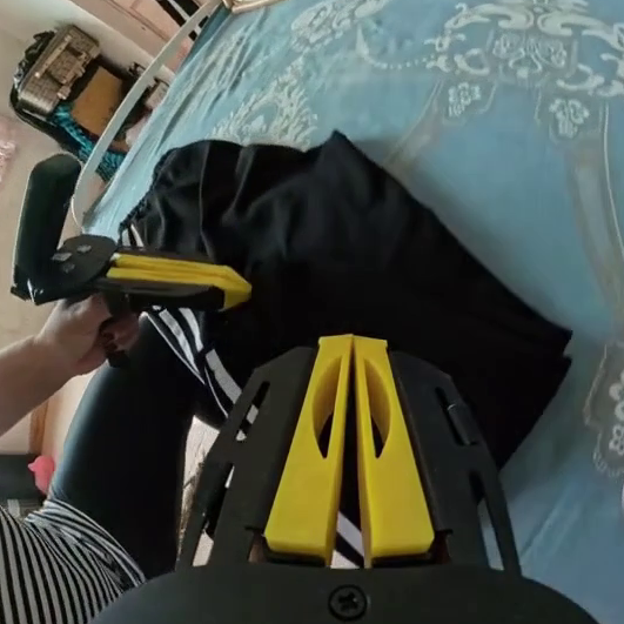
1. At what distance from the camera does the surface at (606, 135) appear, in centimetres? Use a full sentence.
The surface at (606, 135) is at a depth of 18 cm.
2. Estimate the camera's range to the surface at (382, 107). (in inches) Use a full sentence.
The surface at (382, 107) lies at roughly 12 in from the camera.
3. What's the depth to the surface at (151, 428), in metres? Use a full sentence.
The surface at (151, 428) is at a depth of 0.36 m.
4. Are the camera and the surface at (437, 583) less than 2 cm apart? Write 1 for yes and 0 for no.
0
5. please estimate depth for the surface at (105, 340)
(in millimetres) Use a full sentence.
From where the picture was taken, the surface at (105, 340) is about 250 mm away.
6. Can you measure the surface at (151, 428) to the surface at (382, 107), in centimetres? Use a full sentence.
The vector from the surface at (151, 428) to the surface at (382, 107) has a length of 45 cm.
